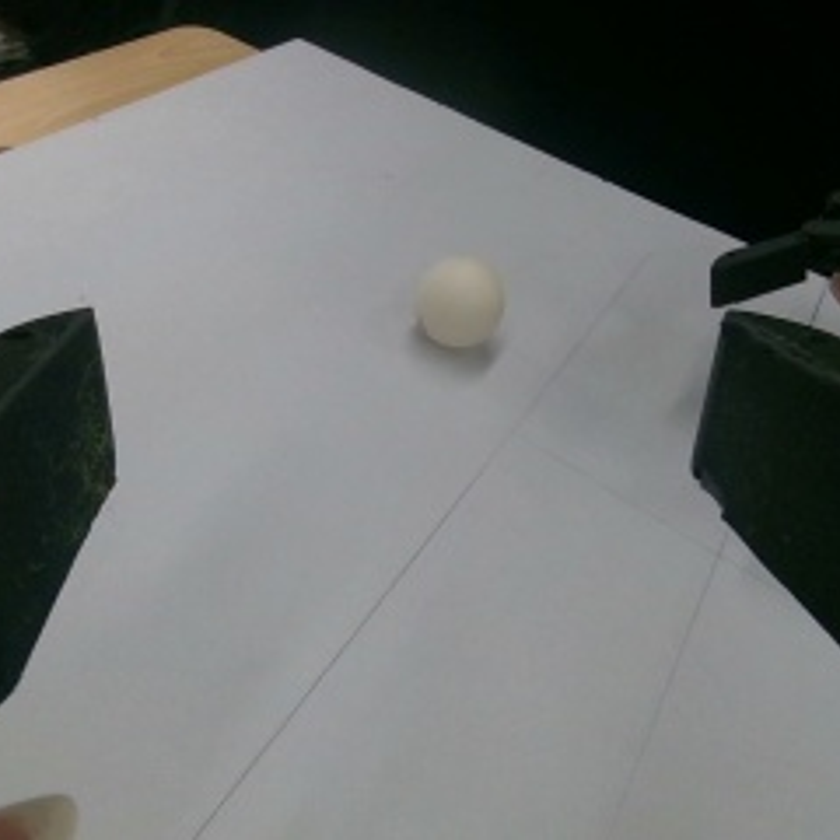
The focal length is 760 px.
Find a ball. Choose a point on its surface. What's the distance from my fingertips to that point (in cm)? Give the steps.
Where the fingertips would meet: pixel (389, 387), depth ≈ 10.8 cm
Ball: pixel (456, 306), depth ≈ 32.1 cm
Ahead = object depth − fingertip depth = 32.1 − 10.8 = 21.3 cm
Right of the fingertips ≈ 3.8 cm
Down from the fingertips ≈ -4.4 cm
Total distance = √(ahead² + right² + down²) = √(21.3² + 3.8² + (-4.4)²) = 22.1 cm
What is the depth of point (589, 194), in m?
0.48
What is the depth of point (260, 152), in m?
0.45
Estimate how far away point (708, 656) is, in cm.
25.9
